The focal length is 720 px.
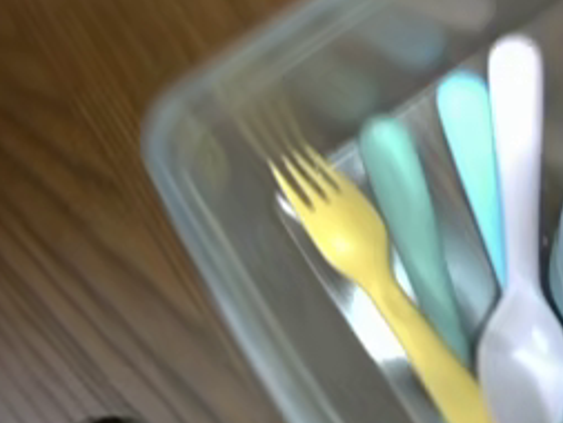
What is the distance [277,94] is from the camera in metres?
0.23

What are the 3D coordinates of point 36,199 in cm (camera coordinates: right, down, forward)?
(-10.0, -0.5, 32.8)

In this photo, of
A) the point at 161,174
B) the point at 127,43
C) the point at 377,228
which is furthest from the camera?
the point at 127,43

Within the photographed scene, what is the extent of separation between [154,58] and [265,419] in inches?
6.32

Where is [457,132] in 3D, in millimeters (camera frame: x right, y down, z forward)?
(70, -32, 281)

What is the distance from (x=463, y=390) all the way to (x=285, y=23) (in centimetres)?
14.2

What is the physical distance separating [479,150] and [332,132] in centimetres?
6.0

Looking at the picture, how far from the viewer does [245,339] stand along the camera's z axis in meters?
0.20

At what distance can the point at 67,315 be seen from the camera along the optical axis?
0.32m

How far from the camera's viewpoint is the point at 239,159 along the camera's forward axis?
0.25 metres

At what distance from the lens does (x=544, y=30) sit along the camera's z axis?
292 millimetres

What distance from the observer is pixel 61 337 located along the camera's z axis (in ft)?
1.03

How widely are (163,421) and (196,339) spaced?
0.03 m

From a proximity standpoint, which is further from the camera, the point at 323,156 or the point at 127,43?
the point at 127,43

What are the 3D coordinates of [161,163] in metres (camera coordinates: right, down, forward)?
(-0.032, -0.013, 0.210)

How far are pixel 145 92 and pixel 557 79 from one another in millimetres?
177

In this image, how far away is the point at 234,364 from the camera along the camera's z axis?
0.30m

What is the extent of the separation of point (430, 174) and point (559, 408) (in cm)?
10.5

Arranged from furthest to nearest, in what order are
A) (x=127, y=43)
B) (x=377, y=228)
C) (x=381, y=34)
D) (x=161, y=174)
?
(x=127, y=43), (x=377, y=228), (x=381, y=34), (x=161, y=174)

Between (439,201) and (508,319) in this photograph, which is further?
(439,201)

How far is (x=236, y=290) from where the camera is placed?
20.1 centimetres

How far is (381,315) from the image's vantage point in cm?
28.6
